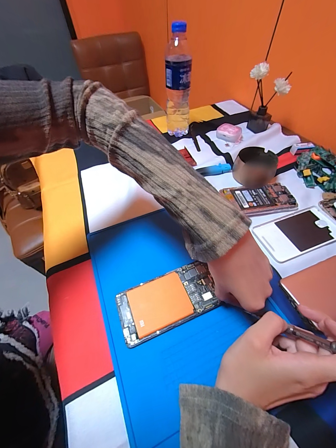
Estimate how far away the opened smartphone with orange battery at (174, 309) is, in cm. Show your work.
Edges: (120, 322), (213, 282)
True span parallel to the image plane ≈ 14.6 cm
Span in the image = √((213 - 120)² + (322 - 282)²) = 101 px
Focal length ≈ 190 px
Distance from the camera = focal length · true span / span in the image = 190 · 14.6 / 101 = 27.5 cm
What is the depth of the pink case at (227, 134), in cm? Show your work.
Edges: (216, 133), (242, 133)
True span parallel to the image plane ≈ 7.4 cm
Span in the image = 242 - 216 = 26 px
Distance from the camera = focal length · true span / span in the image = 190 · 7.4 / 26 = 54.1 cm
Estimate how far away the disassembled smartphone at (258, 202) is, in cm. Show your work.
Edges: (219, 191), (297, 207)
True span parallel to the image plane ≈ 16.3 cm
Span in the image = √((297 - 219)² + (207 - 191)²) = 80 px
Distance from the camera = focal length · true span / span in the image = 190 · 16.3 / 80 = 38.7 cm
